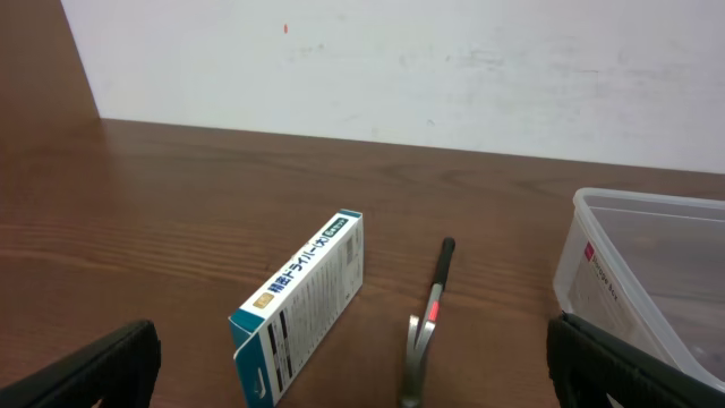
is the gripper right of the box at pixel x=283, y=321
Yes.
how far the container at pixel x=673, y=232 from gripper fingers
Give it in mm.
329 millimetres, roughly.
Compute the distance along the gripper's forward axis from the finger tips to the box at pixel x=283, y=321. Give it in mm.
Approx. 101 millimetres.
